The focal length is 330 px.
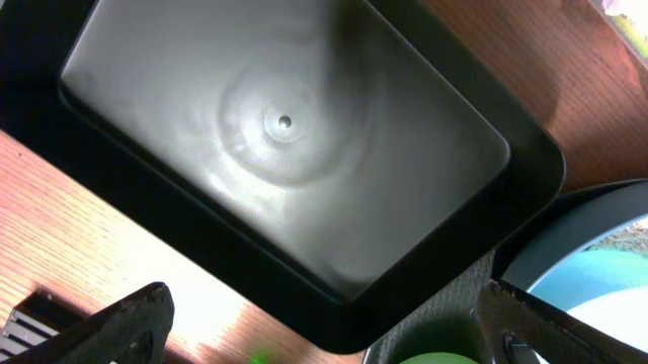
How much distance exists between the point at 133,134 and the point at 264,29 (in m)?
0.113

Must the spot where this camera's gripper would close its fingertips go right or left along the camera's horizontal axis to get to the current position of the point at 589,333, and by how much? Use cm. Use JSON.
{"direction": "right", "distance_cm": 5.3}

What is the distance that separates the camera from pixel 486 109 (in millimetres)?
195

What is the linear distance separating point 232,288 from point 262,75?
0.437 feet

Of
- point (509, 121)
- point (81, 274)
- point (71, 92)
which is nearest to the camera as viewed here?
point (509, 121)

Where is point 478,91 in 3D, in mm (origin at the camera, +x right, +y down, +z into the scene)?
(87, -53, 188)

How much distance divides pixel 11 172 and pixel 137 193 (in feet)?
0.362

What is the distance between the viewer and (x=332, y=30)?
0.190 meters

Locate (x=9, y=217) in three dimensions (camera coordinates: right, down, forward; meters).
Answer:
(-0.242, 0.026, 0.249)

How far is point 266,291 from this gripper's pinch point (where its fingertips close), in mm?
137

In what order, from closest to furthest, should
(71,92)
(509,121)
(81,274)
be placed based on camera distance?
1. (509,121)
2. (71,92)
3. (81,274)

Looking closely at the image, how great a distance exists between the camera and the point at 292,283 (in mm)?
242

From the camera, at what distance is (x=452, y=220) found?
0.730 feet

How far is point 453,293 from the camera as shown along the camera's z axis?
0.803 feet

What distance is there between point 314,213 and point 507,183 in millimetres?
127

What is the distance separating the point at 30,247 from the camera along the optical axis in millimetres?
257

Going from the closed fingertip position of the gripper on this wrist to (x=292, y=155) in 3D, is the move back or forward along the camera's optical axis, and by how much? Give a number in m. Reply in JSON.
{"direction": "forward", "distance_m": 0.122}

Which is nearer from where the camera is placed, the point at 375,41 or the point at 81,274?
the point at 375,41

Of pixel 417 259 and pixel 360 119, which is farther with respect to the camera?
pixel 417 259

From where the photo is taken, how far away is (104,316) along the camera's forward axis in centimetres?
6.9

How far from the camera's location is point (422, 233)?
0.230 m

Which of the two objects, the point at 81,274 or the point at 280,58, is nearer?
the point at 280,58

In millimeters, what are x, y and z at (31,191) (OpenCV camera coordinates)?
(-217, 6, 240)

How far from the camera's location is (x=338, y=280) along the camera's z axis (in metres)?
0.248

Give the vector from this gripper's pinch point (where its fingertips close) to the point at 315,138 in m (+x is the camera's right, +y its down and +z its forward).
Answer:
(-0.006, -0.063, 0.117)

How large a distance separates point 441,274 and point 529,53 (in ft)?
0.462
